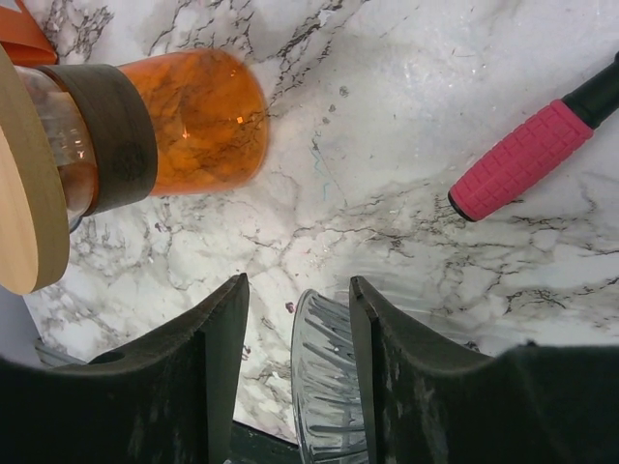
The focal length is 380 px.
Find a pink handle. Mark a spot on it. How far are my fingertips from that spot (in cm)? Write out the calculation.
Where the fingertips would meet: pixel (297, 284), depth: about 14.9 cm
Pink handle: pixel (551, 134), depth: about 13.7 cm
Ahead = object depth - fingertip depth = 13.7 - 14.9 = -1.2 cm
Right of the fingertips: about 9.3 cm
Down from the fingertips: about -5.6 cm
Straight-line distance = sqrt(ahead^2 + right^2 + down^2) = sqrt((-1.2)^2 + 9.3^2 + (-5.6)^2) = 10.9 cm
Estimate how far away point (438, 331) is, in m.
0.215
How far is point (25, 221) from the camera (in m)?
0.129
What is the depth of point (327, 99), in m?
0.206
